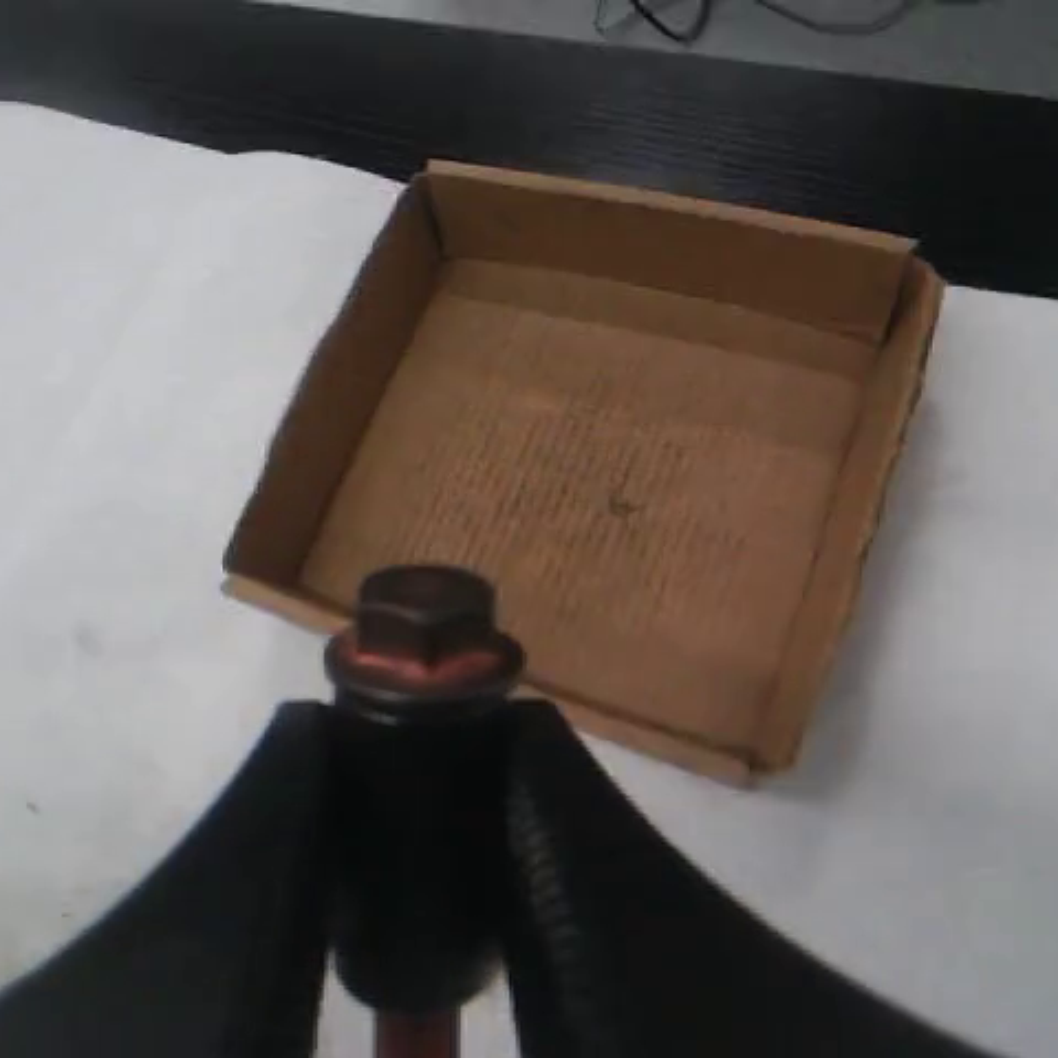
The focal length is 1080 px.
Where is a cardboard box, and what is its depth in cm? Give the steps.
Pixel: (622, 402)
Opposite edges: (331, 330), (872, 531)
Size in the image = √((872 − 331)² + (531 − 330)²) = 577 px
True size ≈ 16.6 cm
Distance from the camera = focal length × true size / size in the image = 1080 × 16.6 / 577 = 31.1 cm
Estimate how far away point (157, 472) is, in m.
0.38
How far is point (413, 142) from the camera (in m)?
0.41
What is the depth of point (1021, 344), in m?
0.32
